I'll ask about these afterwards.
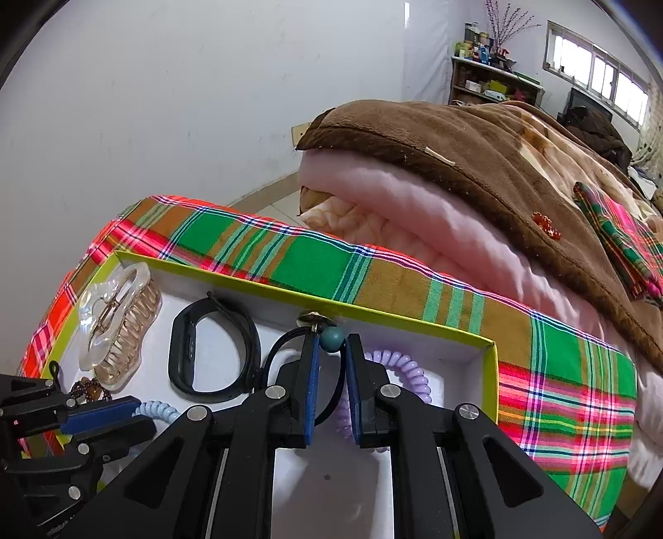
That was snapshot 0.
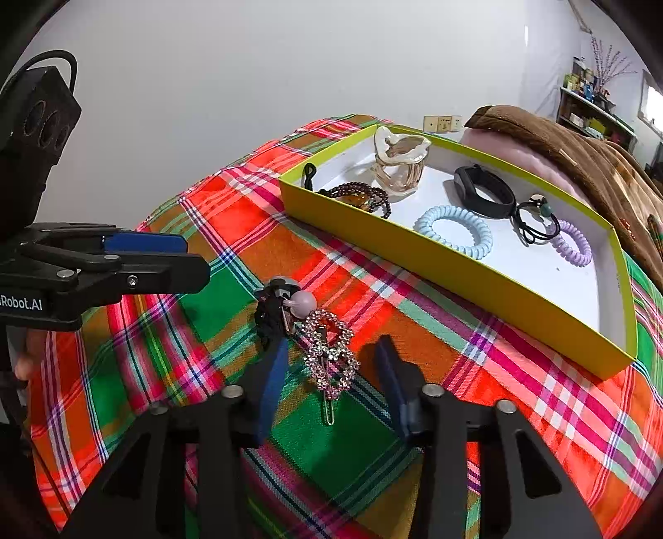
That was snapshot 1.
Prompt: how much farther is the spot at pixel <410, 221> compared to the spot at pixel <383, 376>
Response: 8 cm

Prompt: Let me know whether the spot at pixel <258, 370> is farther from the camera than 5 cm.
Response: yes

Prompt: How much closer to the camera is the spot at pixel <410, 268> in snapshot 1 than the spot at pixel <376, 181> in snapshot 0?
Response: 14 cm

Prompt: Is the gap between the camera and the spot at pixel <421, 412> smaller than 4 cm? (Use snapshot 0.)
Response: no

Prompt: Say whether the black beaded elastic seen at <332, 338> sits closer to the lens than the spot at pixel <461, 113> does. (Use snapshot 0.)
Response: yes

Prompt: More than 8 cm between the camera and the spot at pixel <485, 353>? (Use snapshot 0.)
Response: yes

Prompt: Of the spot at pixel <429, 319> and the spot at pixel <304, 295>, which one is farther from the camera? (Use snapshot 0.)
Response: the spot at pixel <429, 319>

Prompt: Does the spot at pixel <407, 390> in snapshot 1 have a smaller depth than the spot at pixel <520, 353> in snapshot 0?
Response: yes

